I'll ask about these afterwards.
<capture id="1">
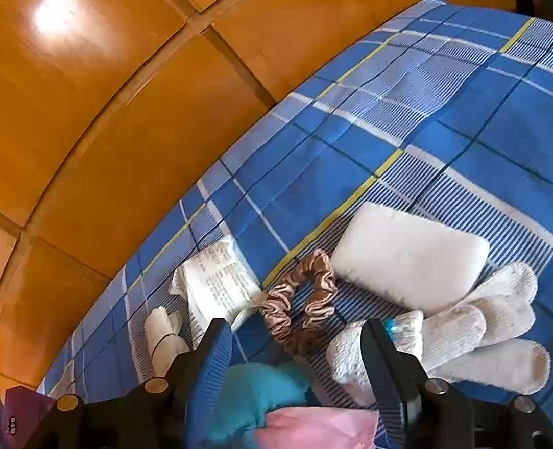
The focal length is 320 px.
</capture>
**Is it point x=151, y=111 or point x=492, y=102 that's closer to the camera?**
point x=492, y=102

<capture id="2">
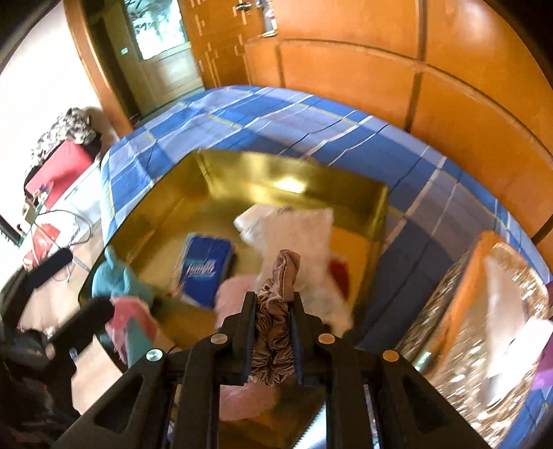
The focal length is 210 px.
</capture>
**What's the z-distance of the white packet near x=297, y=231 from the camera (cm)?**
16.0

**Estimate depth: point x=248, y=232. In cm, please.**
18.7

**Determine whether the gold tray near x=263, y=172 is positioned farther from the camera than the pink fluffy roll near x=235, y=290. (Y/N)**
Y

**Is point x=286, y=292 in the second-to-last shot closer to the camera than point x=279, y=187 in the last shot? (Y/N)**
Y

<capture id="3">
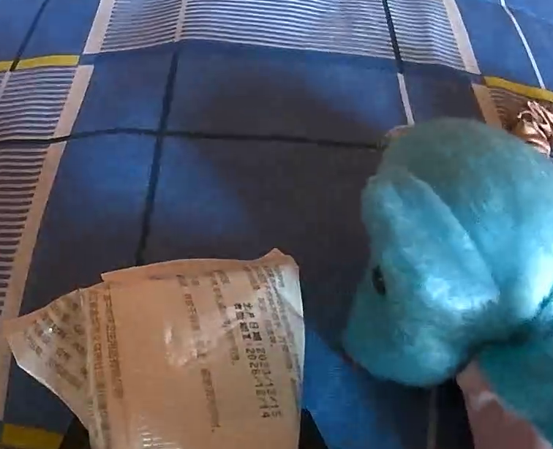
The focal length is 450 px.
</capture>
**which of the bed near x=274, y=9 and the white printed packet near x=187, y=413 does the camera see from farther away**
bed

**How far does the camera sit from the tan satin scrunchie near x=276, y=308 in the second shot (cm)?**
10.5

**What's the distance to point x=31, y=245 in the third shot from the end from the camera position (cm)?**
36.9

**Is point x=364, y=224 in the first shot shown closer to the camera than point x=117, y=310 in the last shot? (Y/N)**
N

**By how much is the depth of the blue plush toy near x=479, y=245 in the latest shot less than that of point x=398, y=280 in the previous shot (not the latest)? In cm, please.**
10.6

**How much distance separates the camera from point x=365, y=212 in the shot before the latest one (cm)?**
23.0

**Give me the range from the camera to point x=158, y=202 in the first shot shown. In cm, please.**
42.9

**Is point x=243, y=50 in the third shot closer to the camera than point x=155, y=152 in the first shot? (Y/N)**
Y

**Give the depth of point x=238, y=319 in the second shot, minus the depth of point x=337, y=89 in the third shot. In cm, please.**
-7.6

